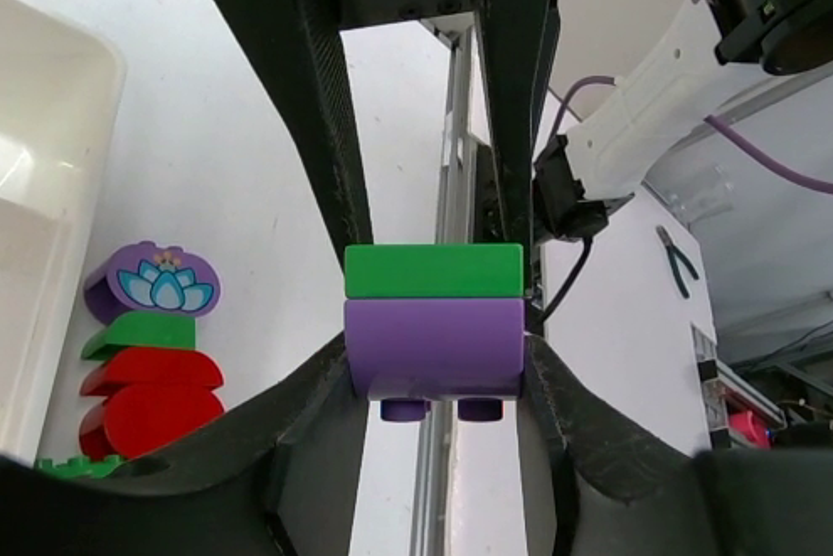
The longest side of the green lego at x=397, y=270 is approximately 3.1 centimetres.
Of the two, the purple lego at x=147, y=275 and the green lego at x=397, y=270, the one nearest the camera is the green lego.
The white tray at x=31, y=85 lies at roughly 32.7 centimetres from the camera.
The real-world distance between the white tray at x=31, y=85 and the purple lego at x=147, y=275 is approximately 10.9 centimetres.
